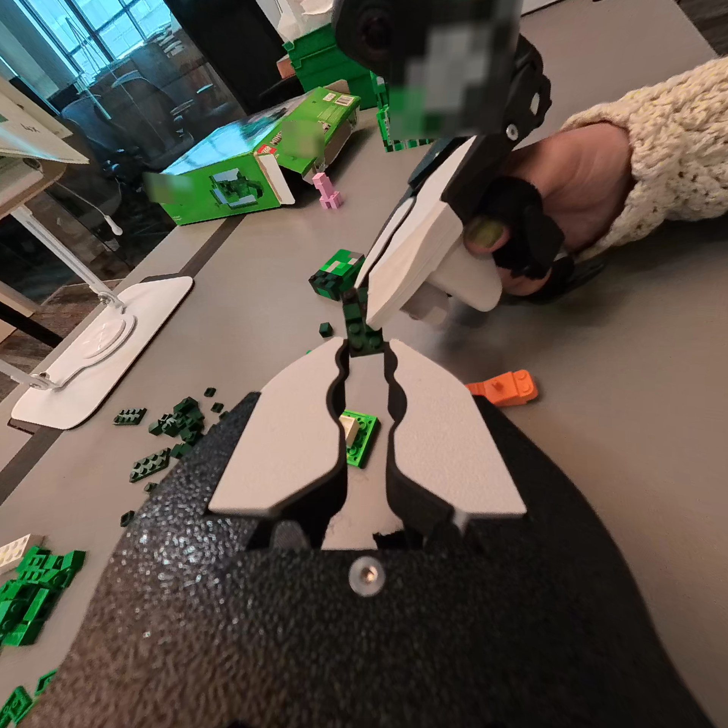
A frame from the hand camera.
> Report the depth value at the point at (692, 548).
Looks like 4.6in.
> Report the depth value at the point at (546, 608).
Looks like 1.8in.
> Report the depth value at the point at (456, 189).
Looks like 4.7in.
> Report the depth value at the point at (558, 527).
Looks like 2.4in.
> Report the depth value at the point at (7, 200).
Looks like 11.6in.
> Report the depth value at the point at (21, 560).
Looks like 8.6in.
